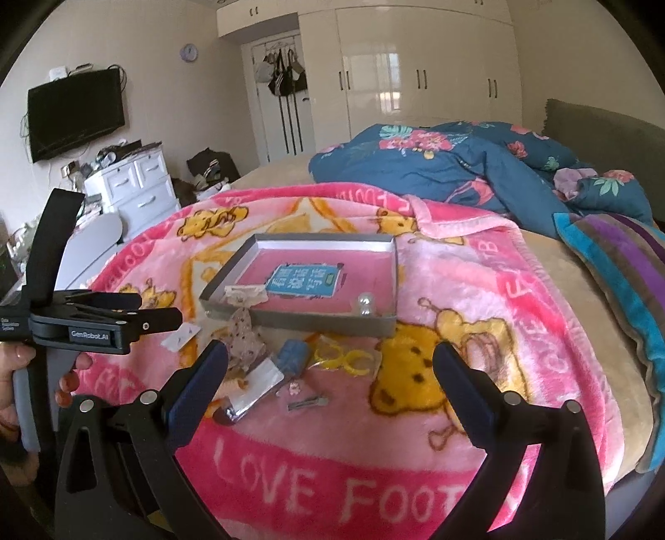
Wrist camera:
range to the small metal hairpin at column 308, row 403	24 cm
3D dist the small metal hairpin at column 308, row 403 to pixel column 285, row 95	355 cm
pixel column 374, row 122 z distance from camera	232 cm
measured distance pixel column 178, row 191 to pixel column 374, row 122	201 cm
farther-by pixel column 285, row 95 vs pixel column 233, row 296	234 cm
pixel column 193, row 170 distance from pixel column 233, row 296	221 cm
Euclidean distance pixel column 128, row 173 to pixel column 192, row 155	112 cm
